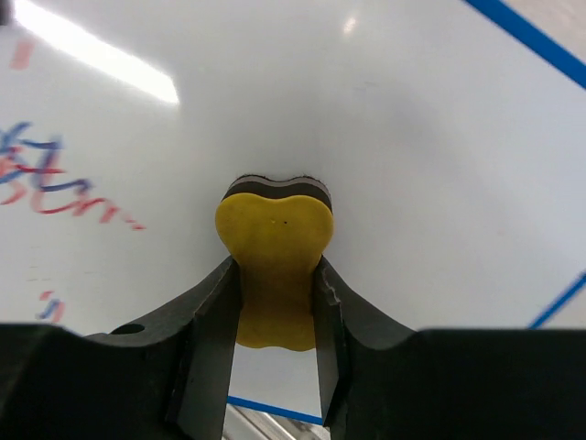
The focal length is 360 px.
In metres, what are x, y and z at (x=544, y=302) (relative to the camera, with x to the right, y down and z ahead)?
(0.130, 0.040, 0.184)

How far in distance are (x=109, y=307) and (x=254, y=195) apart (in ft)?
0.310

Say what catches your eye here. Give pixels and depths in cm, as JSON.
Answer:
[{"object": "yellow eraser", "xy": [276, 267], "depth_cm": 12.8}]

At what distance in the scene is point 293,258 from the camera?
12.6cm

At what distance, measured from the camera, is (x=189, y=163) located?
0.136 metres

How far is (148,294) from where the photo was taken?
158 mm

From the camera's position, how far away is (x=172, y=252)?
15.1cm

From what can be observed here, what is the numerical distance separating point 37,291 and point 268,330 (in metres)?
0.102

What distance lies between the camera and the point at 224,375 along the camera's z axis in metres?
0.111

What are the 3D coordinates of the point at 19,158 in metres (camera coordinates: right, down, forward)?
(-0.098, -0.024, 0.127)

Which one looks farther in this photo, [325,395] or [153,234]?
[153,234]

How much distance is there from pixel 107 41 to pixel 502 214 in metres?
0.170

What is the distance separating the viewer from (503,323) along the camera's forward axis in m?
0.194

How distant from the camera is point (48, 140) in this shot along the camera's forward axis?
0.413ft

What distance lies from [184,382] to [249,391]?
0.452ft

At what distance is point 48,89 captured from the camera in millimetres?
118

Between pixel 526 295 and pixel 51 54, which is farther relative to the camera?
pixel 526 295

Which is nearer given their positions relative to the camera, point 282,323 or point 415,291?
point 282,323
